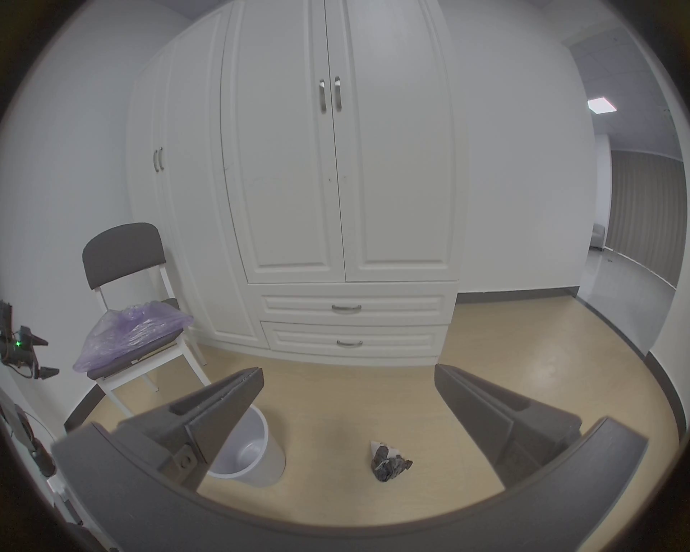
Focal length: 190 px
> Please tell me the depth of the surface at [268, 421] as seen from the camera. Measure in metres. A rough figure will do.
0.58
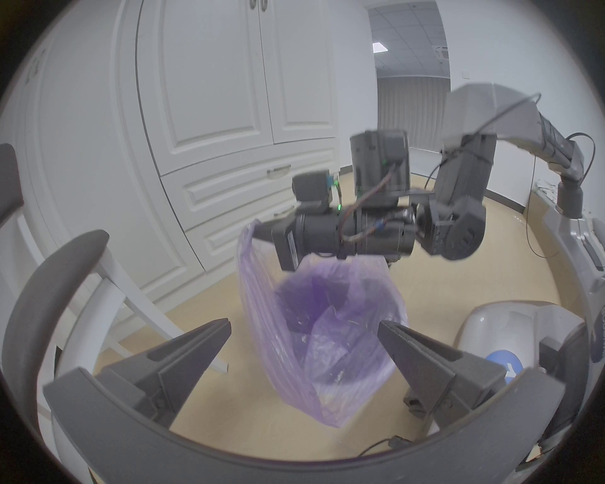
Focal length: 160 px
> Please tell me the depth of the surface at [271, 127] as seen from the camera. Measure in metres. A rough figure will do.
0.51
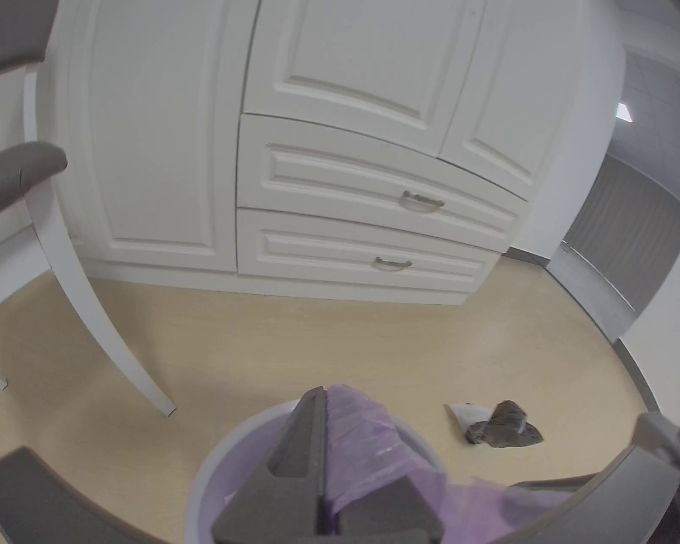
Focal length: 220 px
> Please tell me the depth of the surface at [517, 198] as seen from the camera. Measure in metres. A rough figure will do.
0.52
